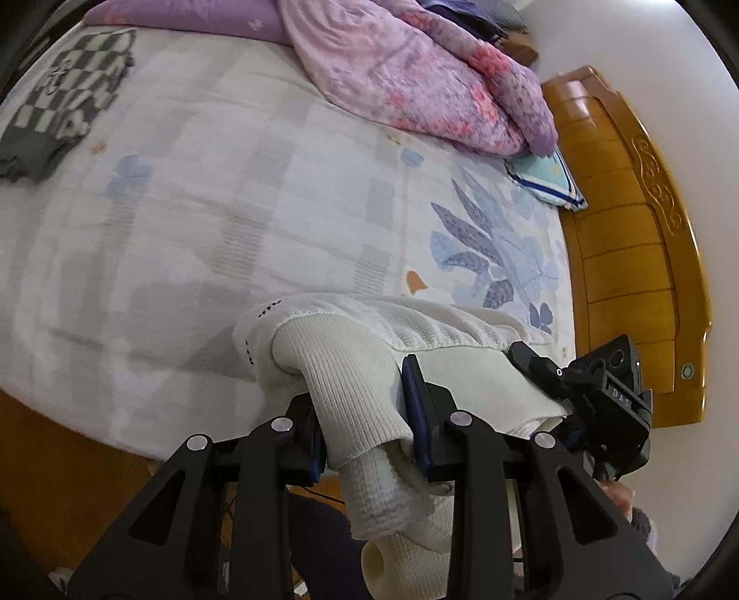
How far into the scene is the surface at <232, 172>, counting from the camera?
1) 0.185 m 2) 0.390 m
2
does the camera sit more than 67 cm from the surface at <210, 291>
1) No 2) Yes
1
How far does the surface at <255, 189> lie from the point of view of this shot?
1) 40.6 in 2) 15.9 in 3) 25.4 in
2
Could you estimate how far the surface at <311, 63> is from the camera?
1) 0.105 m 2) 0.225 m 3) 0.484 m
3
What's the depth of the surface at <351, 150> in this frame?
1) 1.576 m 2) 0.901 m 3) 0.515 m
3
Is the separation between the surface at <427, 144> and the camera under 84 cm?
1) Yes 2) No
1
